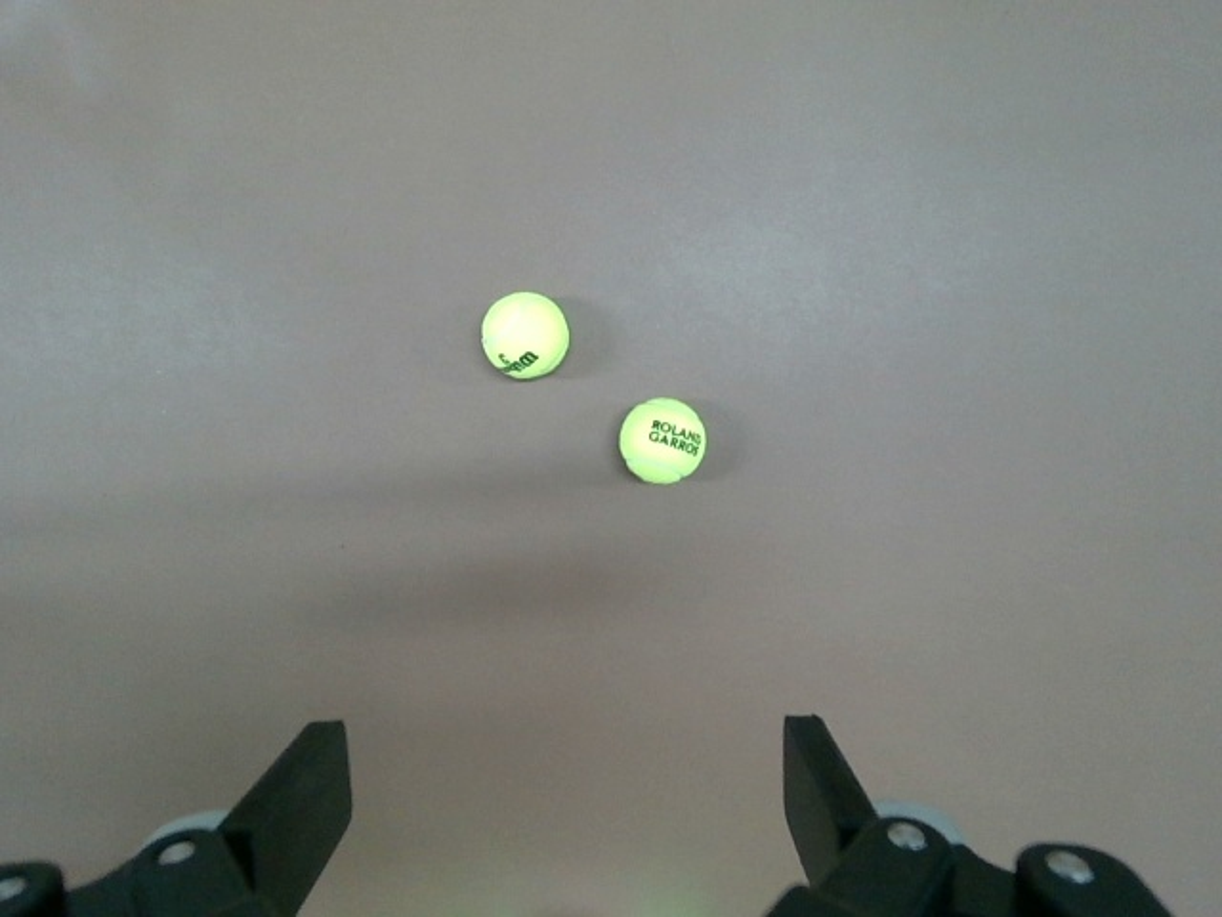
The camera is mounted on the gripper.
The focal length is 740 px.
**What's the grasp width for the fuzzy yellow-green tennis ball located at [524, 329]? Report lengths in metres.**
about 0.07 m

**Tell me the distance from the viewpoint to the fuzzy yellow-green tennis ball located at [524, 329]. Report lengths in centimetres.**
about 56 cm

